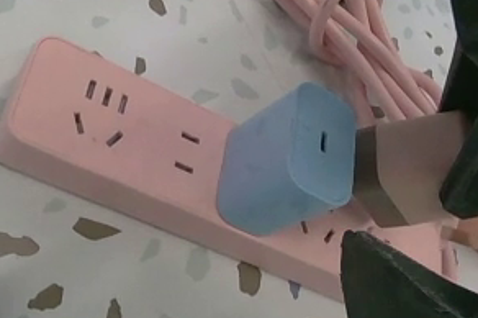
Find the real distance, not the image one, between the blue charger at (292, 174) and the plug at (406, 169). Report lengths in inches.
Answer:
1.9
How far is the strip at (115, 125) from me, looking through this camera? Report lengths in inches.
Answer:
8.8
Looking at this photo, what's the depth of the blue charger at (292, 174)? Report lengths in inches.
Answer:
8.0
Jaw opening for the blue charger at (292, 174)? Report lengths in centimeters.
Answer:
4.8
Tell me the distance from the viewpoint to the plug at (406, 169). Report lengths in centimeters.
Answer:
22.3
